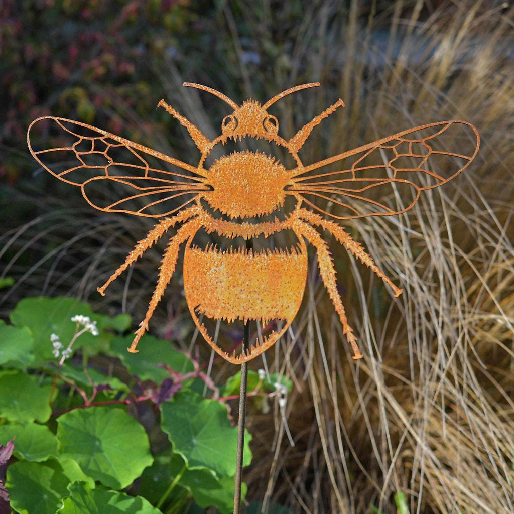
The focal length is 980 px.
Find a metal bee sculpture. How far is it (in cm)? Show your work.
Pixel: (252, 206)
Opposite edges: (42, 166), (471, 159)
Apparent size = sqrt((471 - 42)**2 + (166 - 159)**2) = 429 px
True size ~ 24.6 cm
Distance = focal length * true size / apparent size = 980 * 24.6 / 429 = 56.2 cm
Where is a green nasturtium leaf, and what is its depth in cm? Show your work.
Pixel: (59, 324)
Opposite edges: (11, 313), (111, 338)
Apparent size = sqrt((111 - 11)**2 + (338 - 313)**2) = 103 px
True size ~ 8.3 cm
Distance = focal length * true size / apparent size = 980 * 8.3 / 103 = 79.0 cm
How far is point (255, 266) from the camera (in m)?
0.557
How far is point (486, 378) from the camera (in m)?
0.918
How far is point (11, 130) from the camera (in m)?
1.105
